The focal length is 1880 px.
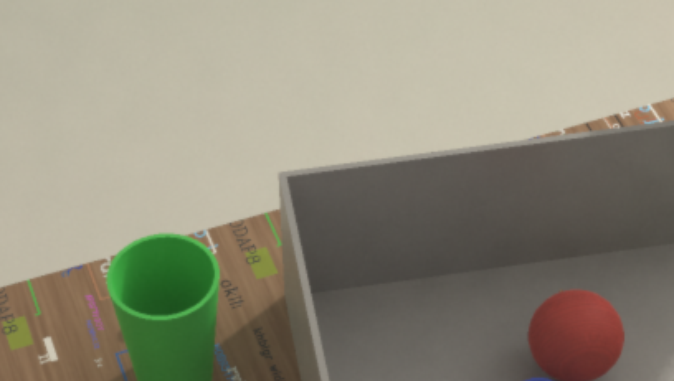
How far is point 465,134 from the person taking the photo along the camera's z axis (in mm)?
2520

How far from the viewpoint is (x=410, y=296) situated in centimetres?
125.3

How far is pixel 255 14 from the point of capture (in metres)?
2.69

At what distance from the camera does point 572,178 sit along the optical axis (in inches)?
47.84

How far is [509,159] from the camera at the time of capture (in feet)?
3.91

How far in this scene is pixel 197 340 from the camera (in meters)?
1.15

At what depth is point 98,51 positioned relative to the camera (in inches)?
103.91

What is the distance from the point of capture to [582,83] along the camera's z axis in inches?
101.75
